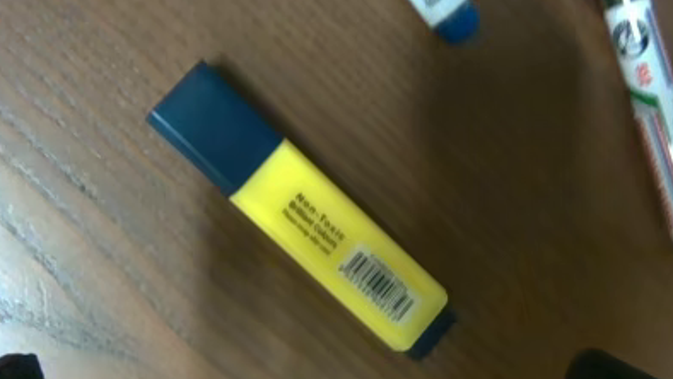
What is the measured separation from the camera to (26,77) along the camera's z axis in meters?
0.155

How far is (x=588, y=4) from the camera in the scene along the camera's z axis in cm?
21.0

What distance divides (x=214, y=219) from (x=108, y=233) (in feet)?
0.105

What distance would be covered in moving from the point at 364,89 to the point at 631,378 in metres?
0.123

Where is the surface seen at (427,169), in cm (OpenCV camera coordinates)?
(3.1, -0.7, 19.4)

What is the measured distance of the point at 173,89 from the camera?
151mm

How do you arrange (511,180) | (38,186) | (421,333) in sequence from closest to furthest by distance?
(38,186) < (421,333) < (511,180)

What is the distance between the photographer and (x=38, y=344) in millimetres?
158

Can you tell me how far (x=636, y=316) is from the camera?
0.222m

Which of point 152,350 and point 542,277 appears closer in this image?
point 152,350

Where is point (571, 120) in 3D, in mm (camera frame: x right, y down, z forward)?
(86, -25, 210)

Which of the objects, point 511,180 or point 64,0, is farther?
point 511,180

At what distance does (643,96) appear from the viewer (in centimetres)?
20.7

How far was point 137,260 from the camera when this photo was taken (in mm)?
166

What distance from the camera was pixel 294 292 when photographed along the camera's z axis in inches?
7.12

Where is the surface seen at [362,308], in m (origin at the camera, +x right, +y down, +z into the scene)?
(0.008, 0.037, 0.173)

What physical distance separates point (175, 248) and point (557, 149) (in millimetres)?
141

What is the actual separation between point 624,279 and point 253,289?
0.143m

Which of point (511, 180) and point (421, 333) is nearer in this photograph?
point (421, 333)

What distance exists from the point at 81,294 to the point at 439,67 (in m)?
0.138

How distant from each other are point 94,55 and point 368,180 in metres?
0.094

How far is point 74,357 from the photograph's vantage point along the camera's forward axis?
6.36 inches

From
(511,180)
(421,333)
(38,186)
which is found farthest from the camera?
(511,180)
